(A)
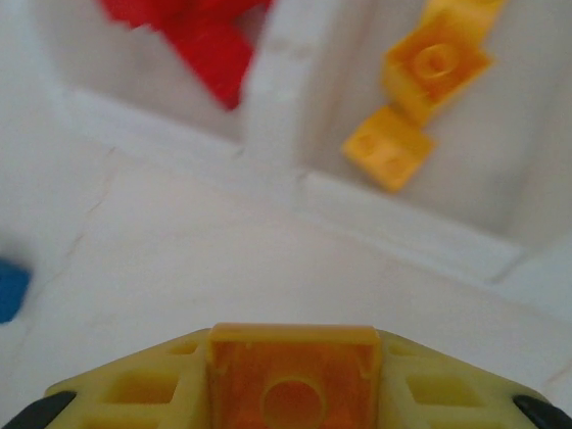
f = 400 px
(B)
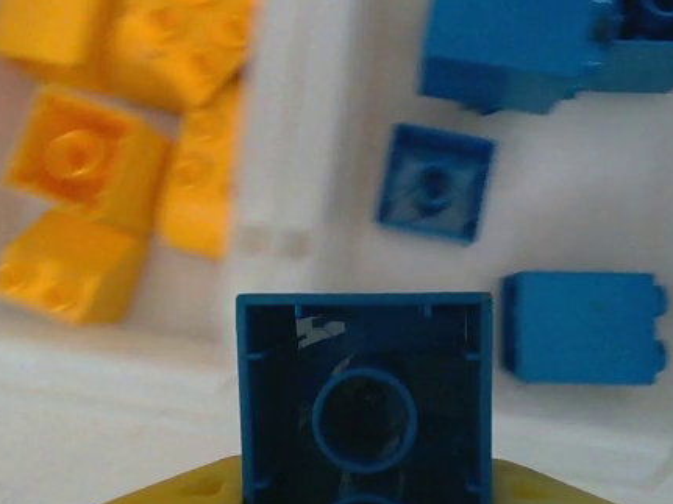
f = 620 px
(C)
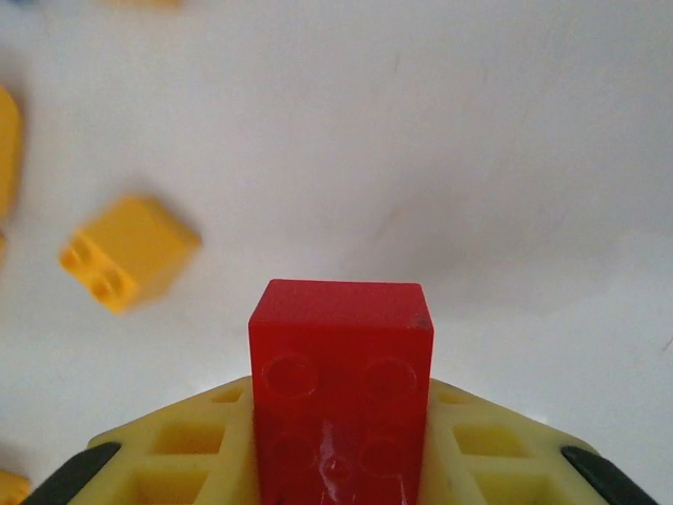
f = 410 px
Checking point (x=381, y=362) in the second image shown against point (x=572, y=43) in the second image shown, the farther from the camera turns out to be point (x=572, y=43) in the second image shown.
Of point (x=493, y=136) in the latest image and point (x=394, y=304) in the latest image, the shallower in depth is point (x=394, y=304) in the latest image.
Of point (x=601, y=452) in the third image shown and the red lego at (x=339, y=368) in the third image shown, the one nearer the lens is the red lego at (x=339, y=368) in the third image shown.
